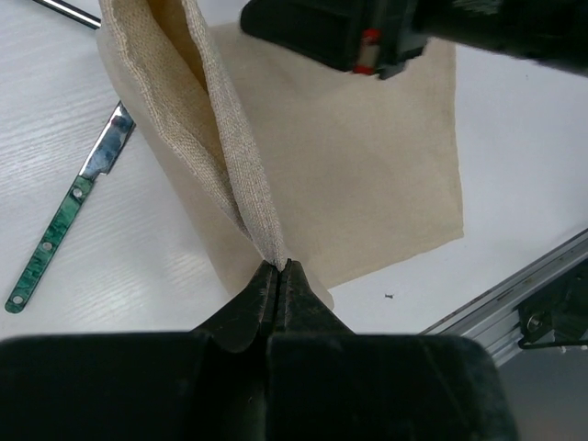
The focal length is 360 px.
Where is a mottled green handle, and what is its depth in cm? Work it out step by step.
Pixel: (78, 192)
Opposite edges: (11, 312), (86, 178)
Apparent size = sqrt((86 - 11)^2 + (312 - 178)^2) = 154 px
Physical size: about 11.7 cm
Depth = focal length * physical size / apparent size = 360 * 11.7 / 154 = 27.4 cm
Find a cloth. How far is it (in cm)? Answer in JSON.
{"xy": [354, 153], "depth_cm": 34.3}
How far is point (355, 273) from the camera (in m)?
0.379
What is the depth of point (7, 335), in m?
0.275
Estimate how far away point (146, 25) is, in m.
0.142
